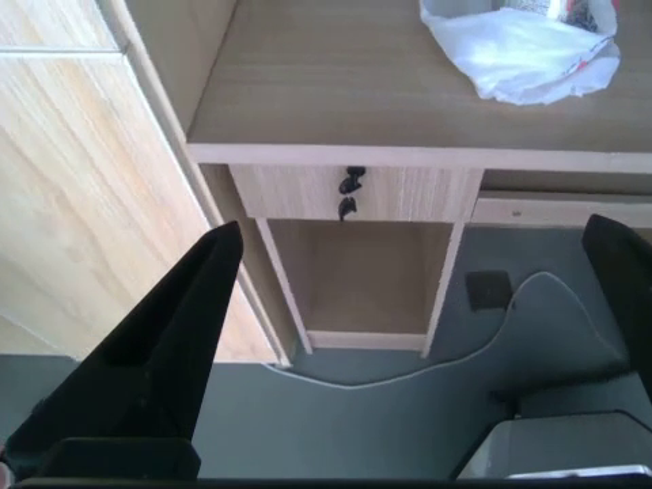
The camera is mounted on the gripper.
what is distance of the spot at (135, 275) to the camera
71.7 cm

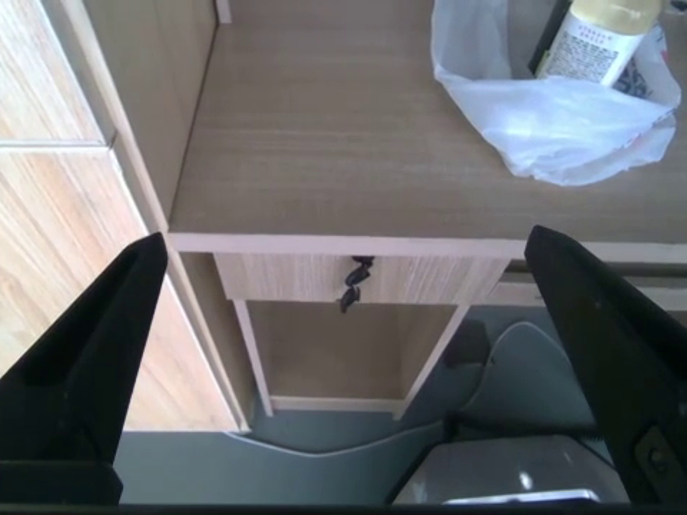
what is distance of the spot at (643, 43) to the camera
49.8 cm

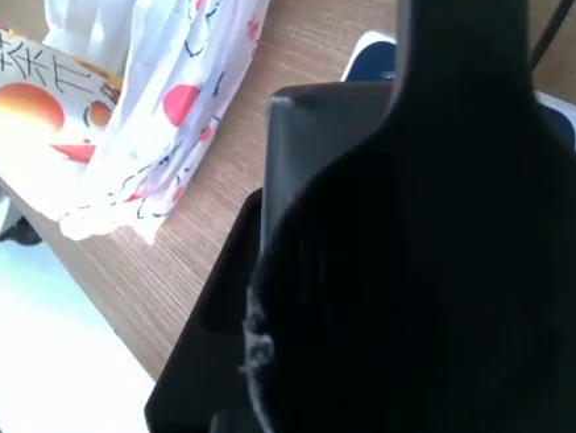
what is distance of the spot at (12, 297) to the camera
191.5 cm

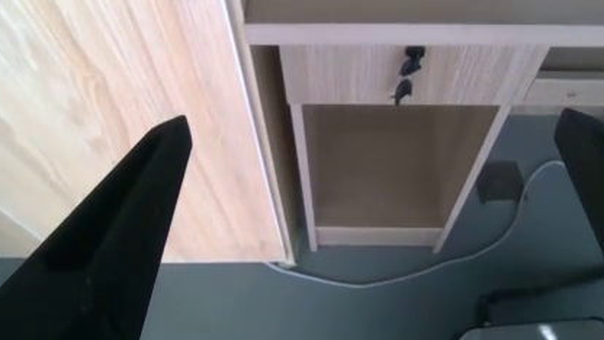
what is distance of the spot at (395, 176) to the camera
106.8 cm

